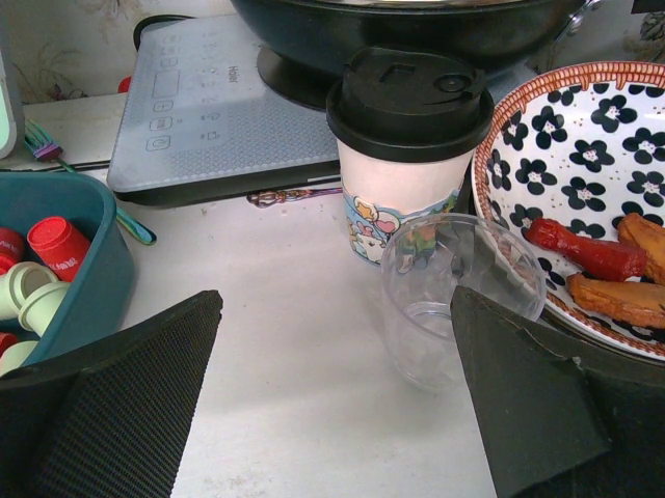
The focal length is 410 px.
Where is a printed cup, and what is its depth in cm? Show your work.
Location: (60, 246)
Edges: (44, 262), (76, 229)
Apparent size = √((76 - 44)² + (262 - 229)²) = 46 px
Actual size ≈ 2.8 cm
Distance = focal length · actual size / apparent size = 410 · 2.8 / 46 = 25.0 cm
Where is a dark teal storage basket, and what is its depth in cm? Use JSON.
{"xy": [90, 313], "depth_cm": 21.8}
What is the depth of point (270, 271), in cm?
28.7
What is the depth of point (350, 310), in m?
0.266
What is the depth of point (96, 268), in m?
0.217
